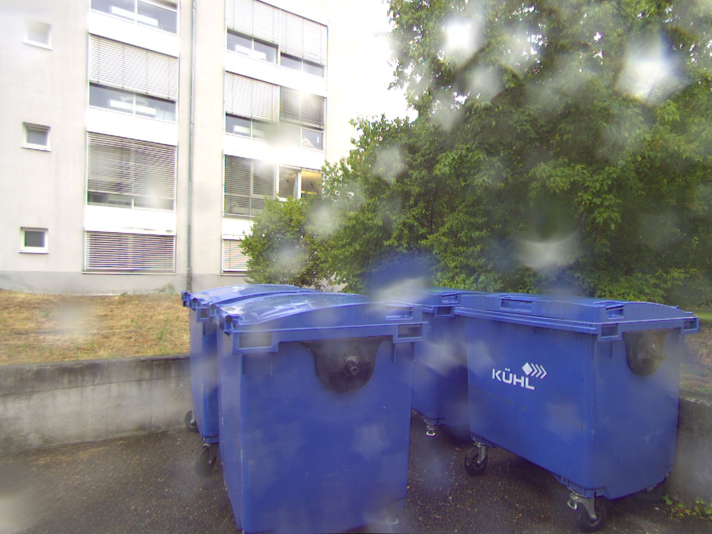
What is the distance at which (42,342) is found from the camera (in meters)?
4.95

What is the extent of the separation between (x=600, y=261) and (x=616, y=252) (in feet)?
4.48

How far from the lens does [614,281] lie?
20.8 ft

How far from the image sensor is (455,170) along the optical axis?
6608 mm

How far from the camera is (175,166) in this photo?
52.1 ft

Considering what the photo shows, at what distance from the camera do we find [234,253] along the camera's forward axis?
16968mm

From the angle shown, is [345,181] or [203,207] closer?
[345,181]

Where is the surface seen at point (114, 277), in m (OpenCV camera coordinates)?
(-8.04, 0.33, 14.83)

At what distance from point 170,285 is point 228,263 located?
276 centimetres

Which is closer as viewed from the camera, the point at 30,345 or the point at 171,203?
the point at 30,345

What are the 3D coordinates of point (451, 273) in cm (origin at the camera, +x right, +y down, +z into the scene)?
(150, 10, 683)

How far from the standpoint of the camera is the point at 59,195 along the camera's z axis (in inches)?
552

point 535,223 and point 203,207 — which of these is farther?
point 203,207

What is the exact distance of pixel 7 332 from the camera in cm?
570

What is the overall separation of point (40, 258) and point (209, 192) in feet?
18.4

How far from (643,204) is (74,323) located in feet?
28.9

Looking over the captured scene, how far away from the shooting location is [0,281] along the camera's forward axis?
43.5 ft

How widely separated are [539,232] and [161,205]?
13.1m

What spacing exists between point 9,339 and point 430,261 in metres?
5.97

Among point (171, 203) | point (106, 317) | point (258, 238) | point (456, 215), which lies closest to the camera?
point (456, 215)

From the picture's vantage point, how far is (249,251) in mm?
13517

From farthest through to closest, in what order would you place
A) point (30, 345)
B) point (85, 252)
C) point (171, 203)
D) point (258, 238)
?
point (171, 203) > point (85, 252) > point (258, 238) > point (30, 345)

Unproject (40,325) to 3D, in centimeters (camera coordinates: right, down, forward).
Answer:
(-435, 78, 615)
